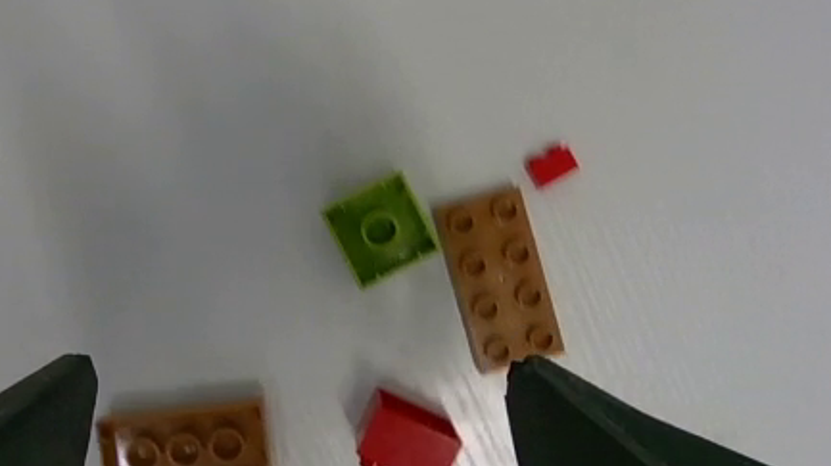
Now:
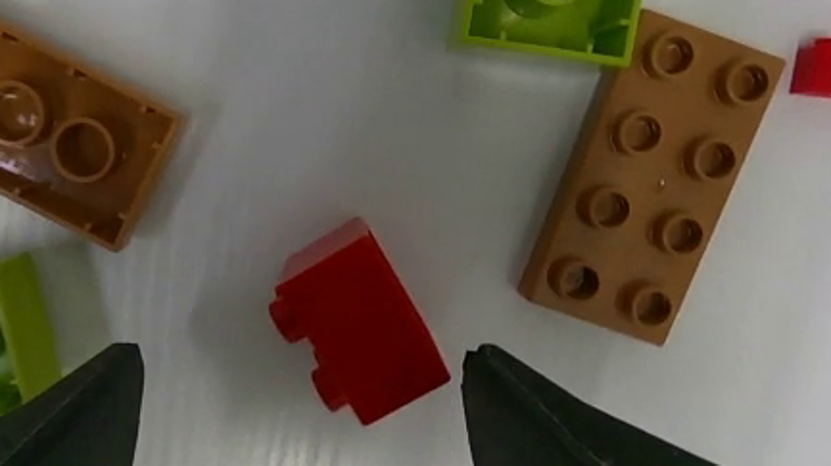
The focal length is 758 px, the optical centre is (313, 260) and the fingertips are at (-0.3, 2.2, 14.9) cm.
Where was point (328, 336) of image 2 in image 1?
[394, 458]
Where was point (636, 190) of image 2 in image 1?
[494, 289]
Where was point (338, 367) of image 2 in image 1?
out of view
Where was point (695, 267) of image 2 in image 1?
[551, 304]
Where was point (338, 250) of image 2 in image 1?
[375, 410]
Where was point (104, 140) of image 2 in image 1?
[234, 435]
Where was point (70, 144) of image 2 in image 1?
[219, 447]
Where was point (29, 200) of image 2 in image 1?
out of view
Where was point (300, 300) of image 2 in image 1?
[369, 449]
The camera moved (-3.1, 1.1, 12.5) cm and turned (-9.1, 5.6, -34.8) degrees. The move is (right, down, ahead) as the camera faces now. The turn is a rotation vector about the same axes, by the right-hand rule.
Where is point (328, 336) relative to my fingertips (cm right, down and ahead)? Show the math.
In image 1: (394, 458)
Lens distortion: small
With the camera's turn undone = (394, 458) rotated by (9.1, -5.6, 34.8) degrees = (234, 329)
Shift in x = 234 - 328 = -94 px
Pixels from centre = 234 - 313 = -79 px
Depth = (focal length * move right - pixels from centre * move ahead) / shift = (758 * (-3.1) - (-79) * 12.5) / (-94) = (-2349.8 - (-987.5)) / (-94) = -1362.3 / (-94) = 14.5 cm
Right of the camera = (x - centre x) * depth / focal length = (328 - 313) * 14.5 / 758 = 0.3 cm
Down from the camera = (y - centre y) * depth / focal length = (336 - 260) * 14.5 / 758 = 1.5 cm
From the fingertips = (right, down, depth) - fingertips = (0.3, 1.5, 14.5) - (-0.3, 2.2, 14.9) = (0.6, -0.7, -0.4) cm
Between the fingers? yes
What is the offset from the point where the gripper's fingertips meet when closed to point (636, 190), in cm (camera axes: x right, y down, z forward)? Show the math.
In image 1: (494, 289)
Lens distortion: small
With the camera's turn undone = (494, 289) rotated by (9.1, -5.6, 34.8) degrees = (408, 251)
Shift in x = 408 - 636 = -228 px
Pixels from centre = 408 - 313 = 95 px
Depth = (focal length * move right - pixels from centre * move ahead) / shift = (758 * (-3.1) - 95 * 12.5) / (-228) = (-2349.8 - 1187.5) / (-228) = -3537.3 / (-228) = 15.5 cm
Right of the camera = (x - centre x) * depth / focal length = (636 - 313) * 15.5 / 758 = 6.6 cm
Down from the camera = (y - centre y) * depth / focal length = (190 - 260) * 15.5 / 758 = -1.4 cm
From the fingertips = (right, down, depth) - fingertips = (6.6, -1.4, 15.5) - (-0.3, 2.2, 14.9) = (6.9, -3.6, 0.6) cm
Between the fingers? no
